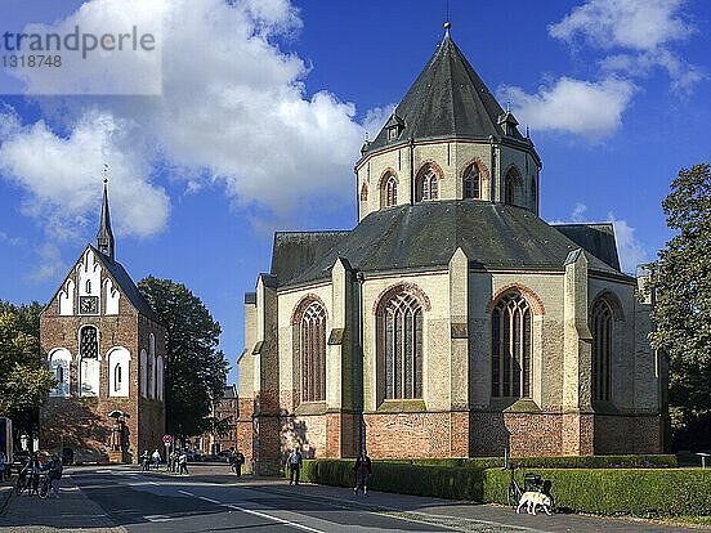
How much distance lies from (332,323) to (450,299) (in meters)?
5.87

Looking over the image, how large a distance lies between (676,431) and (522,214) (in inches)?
791

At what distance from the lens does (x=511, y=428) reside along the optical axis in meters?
49.2

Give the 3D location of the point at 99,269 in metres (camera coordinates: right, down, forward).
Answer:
(-18.47, 0.23, 78.73)

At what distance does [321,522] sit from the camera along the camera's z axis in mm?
24780

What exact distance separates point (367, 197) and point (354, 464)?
22356mm

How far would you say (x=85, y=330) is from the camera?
3099 inches

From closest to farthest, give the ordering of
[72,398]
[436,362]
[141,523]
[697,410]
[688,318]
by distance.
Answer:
1. [141,523]
2. [688,318]
3. [436,362]
4. [697,410]
5. [72,398]

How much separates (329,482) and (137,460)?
36.6m

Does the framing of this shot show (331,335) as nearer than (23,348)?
Yes

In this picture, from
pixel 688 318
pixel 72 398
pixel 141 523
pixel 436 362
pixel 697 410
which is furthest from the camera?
pixel 72 398

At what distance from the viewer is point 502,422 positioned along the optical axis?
1934 inches

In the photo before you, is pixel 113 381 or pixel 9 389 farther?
pixel 113 381

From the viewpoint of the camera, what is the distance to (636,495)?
26.9 meters

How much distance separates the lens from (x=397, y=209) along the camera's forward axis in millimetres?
57471

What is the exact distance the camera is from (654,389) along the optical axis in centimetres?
5317

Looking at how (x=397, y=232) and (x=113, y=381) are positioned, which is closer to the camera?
(x=397, y=232)

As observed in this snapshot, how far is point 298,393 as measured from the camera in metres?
54.3

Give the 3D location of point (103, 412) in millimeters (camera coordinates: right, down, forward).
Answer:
(-17927, 10408, 77604)

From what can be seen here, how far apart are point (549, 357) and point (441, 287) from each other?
19.4 ft

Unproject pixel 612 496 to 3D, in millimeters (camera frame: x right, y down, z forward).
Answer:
(6397, 5723, 27148)

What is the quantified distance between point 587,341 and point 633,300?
5.55m

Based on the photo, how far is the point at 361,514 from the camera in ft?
92.6
